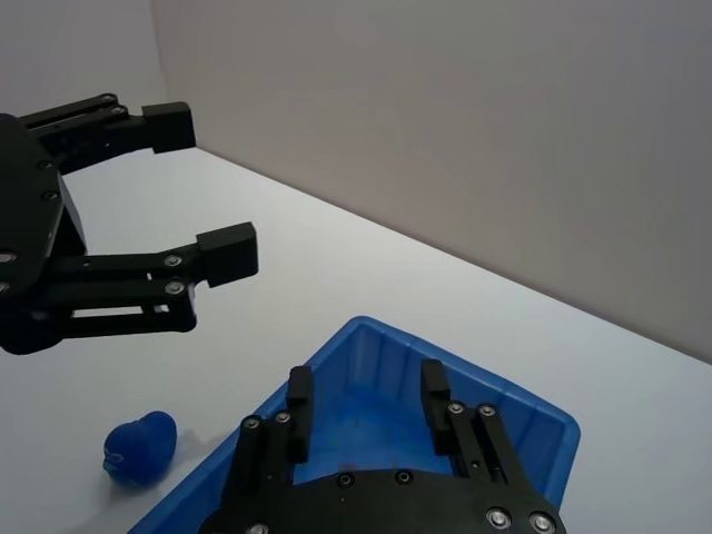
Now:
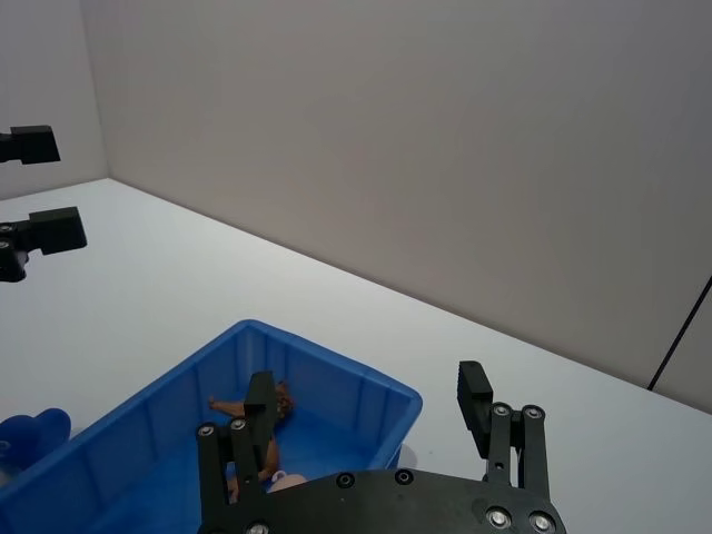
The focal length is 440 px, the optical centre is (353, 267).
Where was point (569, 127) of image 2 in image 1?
out of view
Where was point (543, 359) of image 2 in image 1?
[678, 363]
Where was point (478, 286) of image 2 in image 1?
[600, 274]
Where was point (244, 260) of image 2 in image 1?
[326, 234]
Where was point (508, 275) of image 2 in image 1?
[642, 264]
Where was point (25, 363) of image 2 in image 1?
[116, 349]
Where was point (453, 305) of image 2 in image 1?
[564, 293]
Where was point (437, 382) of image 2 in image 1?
[561, 387]
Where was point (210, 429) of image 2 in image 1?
on the gripper
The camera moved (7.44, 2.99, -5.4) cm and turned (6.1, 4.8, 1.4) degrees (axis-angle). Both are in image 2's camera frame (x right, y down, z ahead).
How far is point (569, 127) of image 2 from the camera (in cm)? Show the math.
Match in image 1: out of view, so can't triangulate
Depth: about 43.3 cm
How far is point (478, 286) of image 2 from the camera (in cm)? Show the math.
Match in image 1: (600, 274)
Lens distortion: small
With the camera's turn undone = (600, 274) rotated by (-6.1, -4.8, -1.4) degrees = (556, 314)
Parallax in x = 556 - 478 = 78 px
Pixels from centre = 556 - 353 = 203 px
Depth = (focal length * move right - pixels from centre * move ahead) / parallax = (440 * 7.44 - 203 * (-5.4)) / 78 = (3273.6 - (-1096.2)) / 78 = 4369.8 / 78 = 56.0 cm
